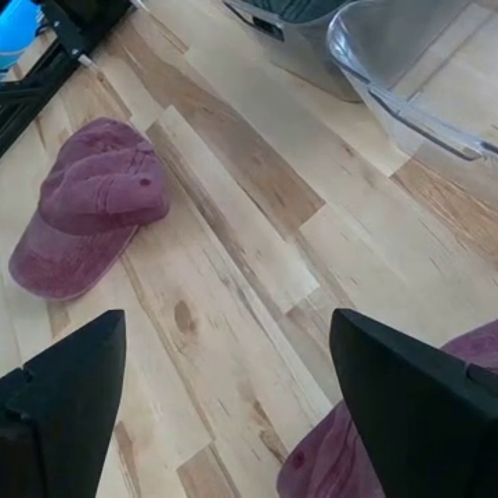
- Reading the picture downward from its upper edge, which comes last, the stitched brim @ (61, 262) or the hat @ (104, 187)?
- The stitched brim
- Discarding the one that sits higher in the picture, which of the stitched brim @ (61, 262) or the hat @ (104, 187) is kept?
- The stitched brim
- Which side of centre would the hat @ (104, 187) appear on in a copy of this photo wrongly mirrored left-to-right twice, left or right?
- Left
